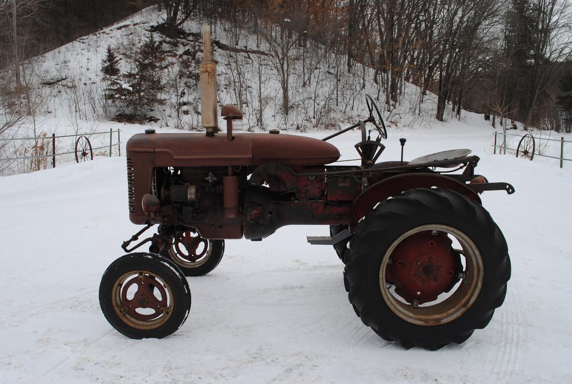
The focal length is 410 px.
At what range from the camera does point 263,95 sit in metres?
22.1

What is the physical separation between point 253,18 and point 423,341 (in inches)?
1028

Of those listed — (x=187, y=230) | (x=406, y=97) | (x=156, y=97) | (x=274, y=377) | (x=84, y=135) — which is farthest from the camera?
(x=406, y=97)

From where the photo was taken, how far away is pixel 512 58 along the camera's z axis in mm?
26312

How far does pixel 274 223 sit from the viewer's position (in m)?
3.07

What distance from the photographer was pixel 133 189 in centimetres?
309

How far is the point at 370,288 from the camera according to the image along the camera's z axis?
8.29 ft

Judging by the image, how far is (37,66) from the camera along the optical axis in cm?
2194

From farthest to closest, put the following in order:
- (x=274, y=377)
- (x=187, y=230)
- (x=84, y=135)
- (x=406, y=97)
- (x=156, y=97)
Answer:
(x=406, y=97)
(x=156, y=97)
(x=84, y=135)
(x=187, y=230)
(x=274, y=377)

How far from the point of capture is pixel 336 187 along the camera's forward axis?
306cm

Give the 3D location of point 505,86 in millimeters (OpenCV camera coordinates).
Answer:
(14006, -6706, 26203)

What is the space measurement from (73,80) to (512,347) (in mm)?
23704

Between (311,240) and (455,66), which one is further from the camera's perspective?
(455,66)

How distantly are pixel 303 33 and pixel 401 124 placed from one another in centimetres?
768

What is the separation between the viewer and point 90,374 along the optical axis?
7.79 ft

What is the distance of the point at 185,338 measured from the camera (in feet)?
9.14

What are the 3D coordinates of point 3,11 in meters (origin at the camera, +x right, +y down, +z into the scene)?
(-12.34, -7.89, 17.91)

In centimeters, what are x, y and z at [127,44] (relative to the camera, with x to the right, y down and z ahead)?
(-957, -891, 2472)

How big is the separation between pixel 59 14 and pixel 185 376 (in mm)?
33807

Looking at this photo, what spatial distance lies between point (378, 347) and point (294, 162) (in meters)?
1.36

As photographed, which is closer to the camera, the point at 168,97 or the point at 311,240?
the point at 311,240

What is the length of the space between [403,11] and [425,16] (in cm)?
191

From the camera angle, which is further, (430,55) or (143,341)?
(430,55)
